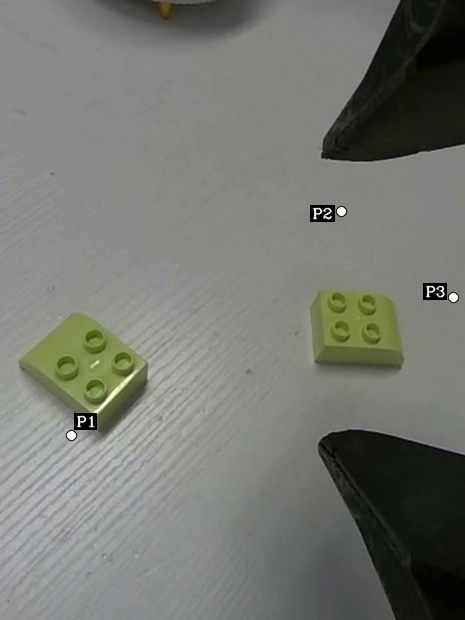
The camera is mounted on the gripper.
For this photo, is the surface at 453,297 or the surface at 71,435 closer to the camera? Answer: The surface at 71,435 is nearer the lens.
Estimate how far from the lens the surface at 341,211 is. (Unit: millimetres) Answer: It's 325 mm away.
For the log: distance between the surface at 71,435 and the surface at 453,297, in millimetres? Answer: The distance is about 217 mm.
